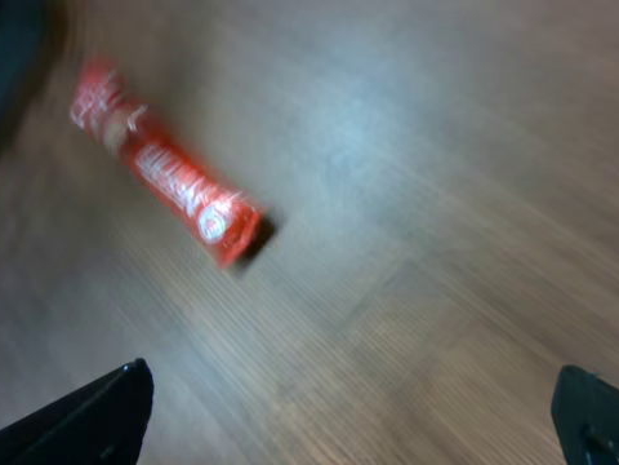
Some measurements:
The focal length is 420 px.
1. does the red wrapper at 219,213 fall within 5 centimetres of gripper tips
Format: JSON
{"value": false}
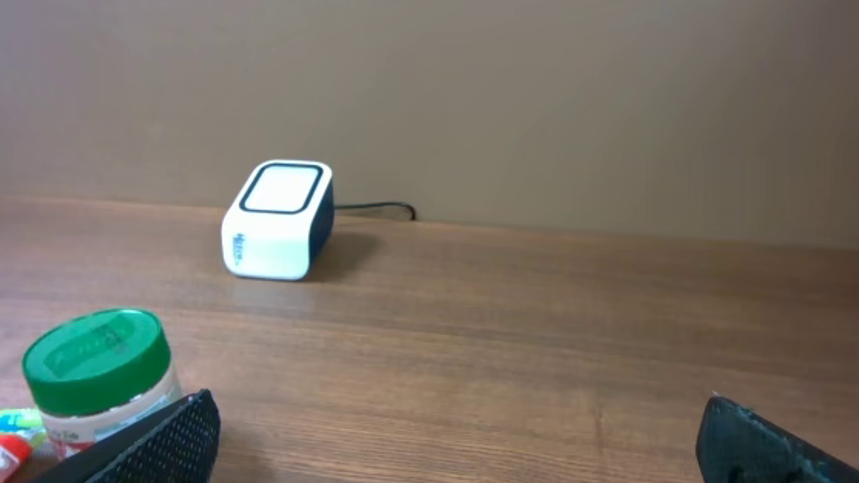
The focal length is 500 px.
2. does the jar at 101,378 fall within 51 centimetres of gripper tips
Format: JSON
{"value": true}
